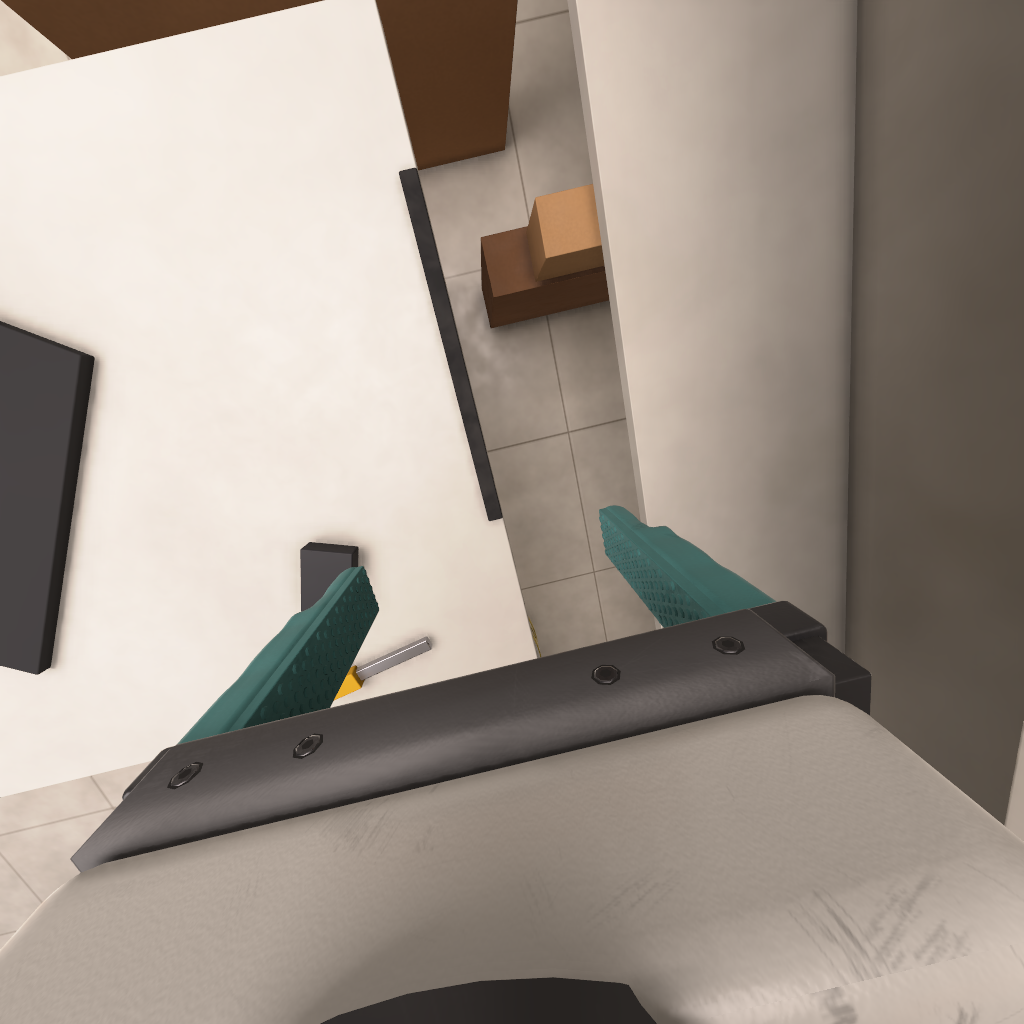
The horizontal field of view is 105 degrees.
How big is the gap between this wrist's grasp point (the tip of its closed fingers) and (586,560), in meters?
1.23

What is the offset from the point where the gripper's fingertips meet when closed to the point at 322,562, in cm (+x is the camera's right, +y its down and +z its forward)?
(-23.2, 4.2, 32.1)

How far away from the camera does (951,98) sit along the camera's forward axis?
0.46 metres

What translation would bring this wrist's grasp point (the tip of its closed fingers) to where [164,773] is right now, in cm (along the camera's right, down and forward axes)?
(-4.7, 2.1, -11.8)

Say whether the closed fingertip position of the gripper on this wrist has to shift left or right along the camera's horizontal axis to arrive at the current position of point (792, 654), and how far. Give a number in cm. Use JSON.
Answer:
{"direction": "right", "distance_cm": 5.4}

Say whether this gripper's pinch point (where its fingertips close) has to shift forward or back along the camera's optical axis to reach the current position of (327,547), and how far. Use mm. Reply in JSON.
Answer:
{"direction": "forward", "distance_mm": 329}

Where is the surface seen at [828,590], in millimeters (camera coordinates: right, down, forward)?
(633, 157, 785)

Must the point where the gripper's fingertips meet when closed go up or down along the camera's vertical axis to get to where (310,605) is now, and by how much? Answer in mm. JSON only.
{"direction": "down", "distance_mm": 101}

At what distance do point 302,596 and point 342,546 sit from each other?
0.269 ft

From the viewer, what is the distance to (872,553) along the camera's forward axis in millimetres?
709

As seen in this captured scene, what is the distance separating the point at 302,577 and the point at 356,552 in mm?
73

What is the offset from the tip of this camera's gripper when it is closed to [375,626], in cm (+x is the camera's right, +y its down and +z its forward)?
(-18.5, 14.2, 38.2)

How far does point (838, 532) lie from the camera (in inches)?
29.56

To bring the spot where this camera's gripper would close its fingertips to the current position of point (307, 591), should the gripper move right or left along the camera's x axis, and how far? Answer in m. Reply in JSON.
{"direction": "left", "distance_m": 0.256}

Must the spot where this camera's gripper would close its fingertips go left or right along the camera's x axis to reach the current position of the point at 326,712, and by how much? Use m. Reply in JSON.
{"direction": "left", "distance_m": 0.022}

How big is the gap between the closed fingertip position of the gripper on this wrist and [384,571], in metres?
0.40

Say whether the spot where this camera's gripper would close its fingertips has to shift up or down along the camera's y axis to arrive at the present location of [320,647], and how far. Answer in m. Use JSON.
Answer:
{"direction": "down", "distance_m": 0.022}

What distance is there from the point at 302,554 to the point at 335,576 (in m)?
0.05

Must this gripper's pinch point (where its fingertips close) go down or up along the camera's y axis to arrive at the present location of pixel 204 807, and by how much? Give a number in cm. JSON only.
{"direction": "down", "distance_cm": 2.1}

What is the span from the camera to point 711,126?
0.56 meters
